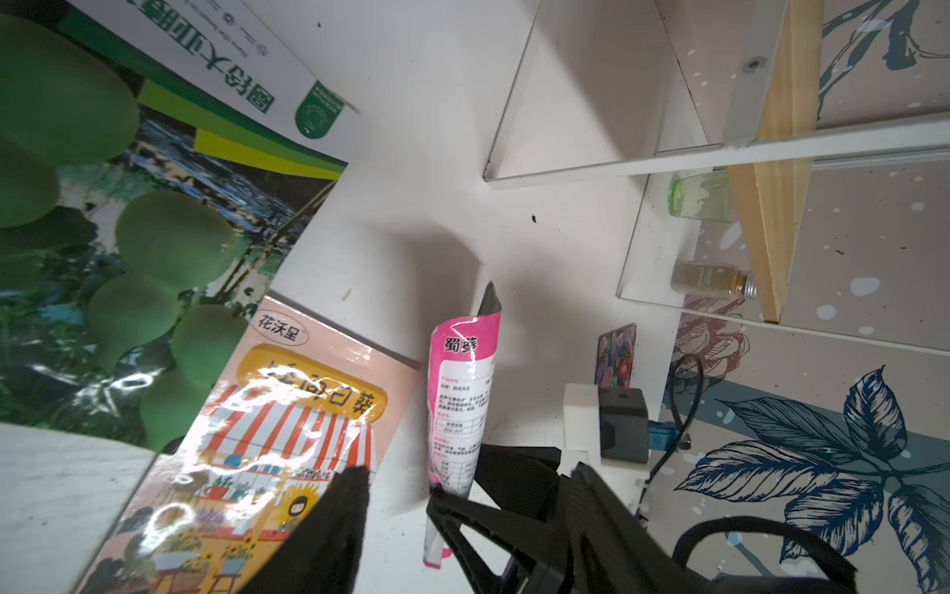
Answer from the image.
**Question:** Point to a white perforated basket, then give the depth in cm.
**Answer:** I can't answer that: there isn't a white perforated basket in the photo.

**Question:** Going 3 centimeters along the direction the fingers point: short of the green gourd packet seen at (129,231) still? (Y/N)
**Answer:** Y

